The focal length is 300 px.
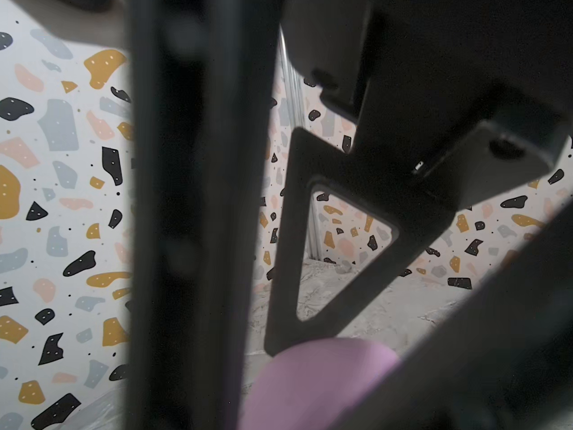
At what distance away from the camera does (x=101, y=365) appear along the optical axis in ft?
1.854

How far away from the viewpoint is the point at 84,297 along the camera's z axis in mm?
543

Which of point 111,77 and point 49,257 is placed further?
point 111,77

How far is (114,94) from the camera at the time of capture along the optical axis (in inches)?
22.08

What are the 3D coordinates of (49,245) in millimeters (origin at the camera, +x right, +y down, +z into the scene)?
(-347, 45, 509)

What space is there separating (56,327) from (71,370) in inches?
3.01

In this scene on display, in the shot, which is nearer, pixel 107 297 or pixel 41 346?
pixel 41 346

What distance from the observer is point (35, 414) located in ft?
1.648

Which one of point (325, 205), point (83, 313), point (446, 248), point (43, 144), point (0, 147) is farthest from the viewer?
point (325, 205)

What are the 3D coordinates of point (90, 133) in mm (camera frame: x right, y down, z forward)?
(-301, -116, 539)

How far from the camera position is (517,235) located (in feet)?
1.950

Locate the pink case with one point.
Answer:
(313,394)

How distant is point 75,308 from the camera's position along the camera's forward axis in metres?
0.536

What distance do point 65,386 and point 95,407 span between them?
0.059m

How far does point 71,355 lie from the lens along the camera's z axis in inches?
21.00

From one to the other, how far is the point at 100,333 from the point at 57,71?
38.9 centimetres

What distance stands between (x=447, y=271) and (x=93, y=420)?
756 mm

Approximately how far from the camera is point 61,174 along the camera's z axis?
1.694 feet
